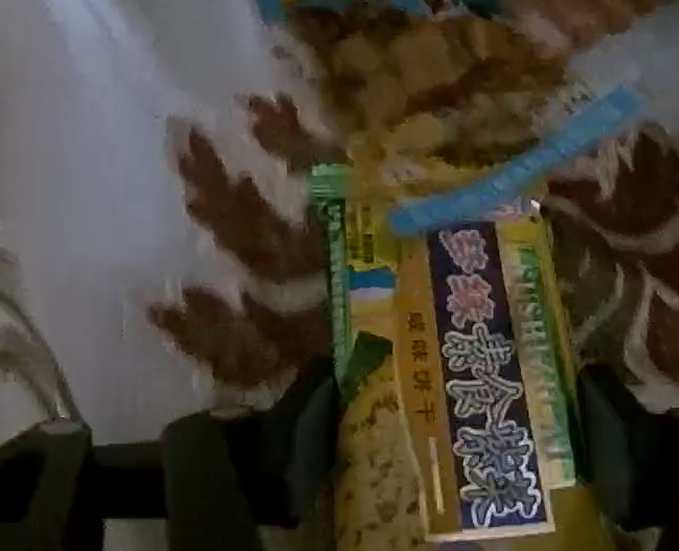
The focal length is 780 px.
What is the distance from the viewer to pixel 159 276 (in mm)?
164

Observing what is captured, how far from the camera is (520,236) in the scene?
152 millimetres

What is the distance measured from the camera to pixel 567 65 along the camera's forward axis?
0.21 meters

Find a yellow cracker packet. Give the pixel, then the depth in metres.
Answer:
(467, 409), 0.133 metres

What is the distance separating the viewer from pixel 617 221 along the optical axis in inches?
7.67

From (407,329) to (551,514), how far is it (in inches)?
1.69

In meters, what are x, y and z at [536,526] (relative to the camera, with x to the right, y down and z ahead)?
(0.031, 0.042, 0.122)

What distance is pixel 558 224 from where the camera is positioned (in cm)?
18.7

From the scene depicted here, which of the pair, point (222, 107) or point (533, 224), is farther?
point (222, 107)

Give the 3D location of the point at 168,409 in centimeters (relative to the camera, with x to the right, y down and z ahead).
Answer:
(-3.5, 2.8, 15.5)

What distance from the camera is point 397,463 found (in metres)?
0.13

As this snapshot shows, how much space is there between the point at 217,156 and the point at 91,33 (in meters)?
0.04

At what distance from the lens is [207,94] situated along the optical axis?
18.1cm

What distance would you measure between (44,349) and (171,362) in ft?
0.09

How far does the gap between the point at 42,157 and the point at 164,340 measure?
0.05m

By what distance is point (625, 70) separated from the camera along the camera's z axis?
0.22 meters

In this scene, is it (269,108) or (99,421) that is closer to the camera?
(99,421)
